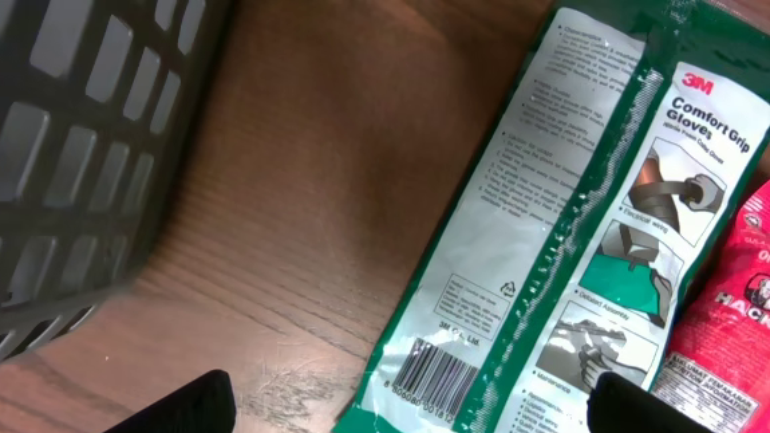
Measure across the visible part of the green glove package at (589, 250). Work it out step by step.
Physical size ≈ 12.8 cm
Edges: (463, 185), (681, 299)
Apparent size = √((681 − 463)² + (299 − 185)²) = 246 px
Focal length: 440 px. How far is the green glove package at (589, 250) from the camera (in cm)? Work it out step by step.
Distance from the camera = focal length × physical size ÷ apparent size = 440 × 12.8 ÷ 246 = 22.9 cm
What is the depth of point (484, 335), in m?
0.223
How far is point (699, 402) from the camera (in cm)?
21.3
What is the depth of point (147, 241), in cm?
22.2
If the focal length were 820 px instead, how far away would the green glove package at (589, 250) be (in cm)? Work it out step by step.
Distance from the camera = focal length × physical size ÷ apparent size = 820 × 12.8 ÷ 246 = 42.7 cm
